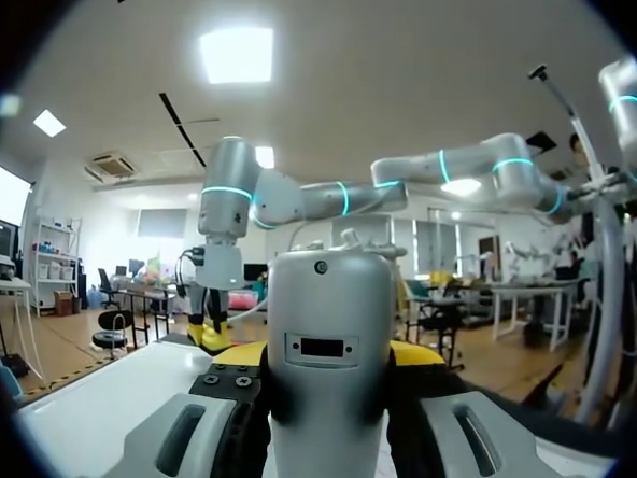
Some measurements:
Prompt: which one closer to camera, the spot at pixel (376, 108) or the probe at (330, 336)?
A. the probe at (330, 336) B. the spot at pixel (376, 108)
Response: A

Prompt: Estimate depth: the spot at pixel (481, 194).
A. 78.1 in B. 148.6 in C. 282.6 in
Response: B

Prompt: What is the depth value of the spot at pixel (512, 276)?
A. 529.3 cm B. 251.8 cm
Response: B

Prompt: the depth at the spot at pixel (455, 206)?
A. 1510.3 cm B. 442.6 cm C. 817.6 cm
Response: B

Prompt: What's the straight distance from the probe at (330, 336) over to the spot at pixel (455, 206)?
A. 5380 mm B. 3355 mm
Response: A

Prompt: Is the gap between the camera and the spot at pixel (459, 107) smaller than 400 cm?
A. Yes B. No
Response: A

